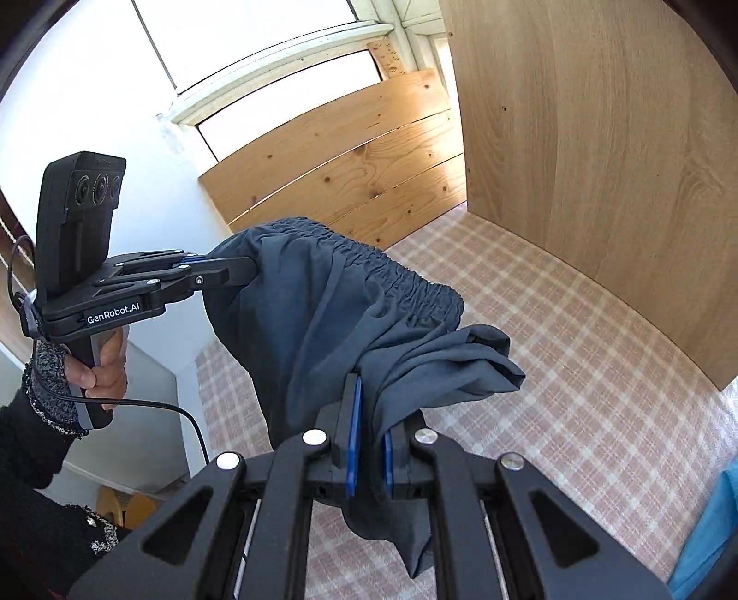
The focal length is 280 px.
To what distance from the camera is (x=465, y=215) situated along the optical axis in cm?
47.0

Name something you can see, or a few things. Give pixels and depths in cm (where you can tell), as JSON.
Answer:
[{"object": "white wall", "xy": [92, 115]}, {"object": "shorts", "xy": [332, 304], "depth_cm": 14.4}]

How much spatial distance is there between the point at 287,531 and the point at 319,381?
88 millimetres

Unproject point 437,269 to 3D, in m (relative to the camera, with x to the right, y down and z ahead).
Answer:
(0.105, -0.058, 0.424)

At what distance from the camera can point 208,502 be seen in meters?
0.053

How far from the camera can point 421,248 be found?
0.463m

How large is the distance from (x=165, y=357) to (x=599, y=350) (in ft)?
2.289

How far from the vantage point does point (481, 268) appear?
39.4 centimetres

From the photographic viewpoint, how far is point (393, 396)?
0.100 m

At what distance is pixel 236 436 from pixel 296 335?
0.982 ft

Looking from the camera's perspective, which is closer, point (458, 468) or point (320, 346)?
point (458, 468)

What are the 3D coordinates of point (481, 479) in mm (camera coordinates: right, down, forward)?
(31, 48, 64)

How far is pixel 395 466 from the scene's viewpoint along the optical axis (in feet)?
0.238

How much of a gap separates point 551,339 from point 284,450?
33.2 cm

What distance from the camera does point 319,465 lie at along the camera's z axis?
72mm

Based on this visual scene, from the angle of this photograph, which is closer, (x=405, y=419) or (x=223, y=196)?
(x=405, y=419)

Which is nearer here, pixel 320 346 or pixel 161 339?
pixel 320 346

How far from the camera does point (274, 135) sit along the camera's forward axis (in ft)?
0.998
